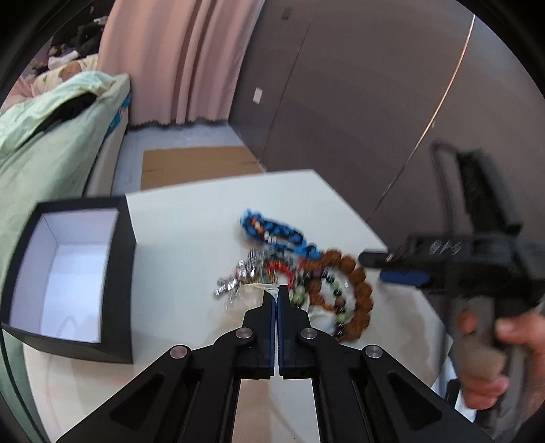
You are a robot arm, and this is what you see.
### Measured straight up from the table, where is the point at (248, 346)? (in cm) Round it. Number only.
8

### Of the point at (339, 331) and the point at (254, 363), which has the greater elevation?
point at (254, 363)

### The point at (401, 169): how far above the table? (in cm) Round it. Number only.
2

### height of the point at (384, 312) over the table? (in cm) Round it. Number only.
0

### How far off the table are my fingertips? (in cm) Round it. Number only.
5

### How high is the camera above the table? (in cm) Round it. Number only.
16

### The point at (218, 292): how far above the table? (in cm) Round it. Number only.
0

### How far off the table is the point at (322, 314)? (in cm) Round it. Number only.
2

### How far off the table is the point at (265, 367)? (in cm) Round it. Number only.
9

